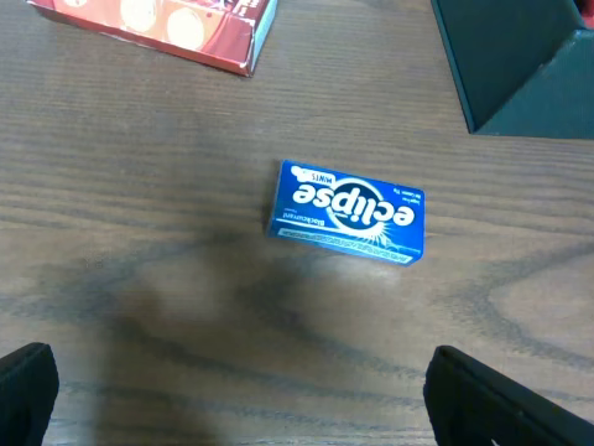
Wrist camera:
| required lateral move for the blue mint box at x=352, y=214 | Right. |
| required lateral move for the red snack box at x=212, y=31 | Left. |
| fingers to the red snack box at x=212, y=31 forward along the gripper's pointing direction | 7.1 in. |
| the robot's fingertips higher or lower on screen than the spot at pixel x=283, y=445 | Higher. |
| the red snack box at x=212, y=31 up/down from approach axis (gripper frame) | 2.8 in up. |
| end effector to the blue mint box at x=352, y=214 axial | 4.3 in. |
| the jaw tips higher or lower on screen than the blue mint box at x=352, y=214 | Lower. |
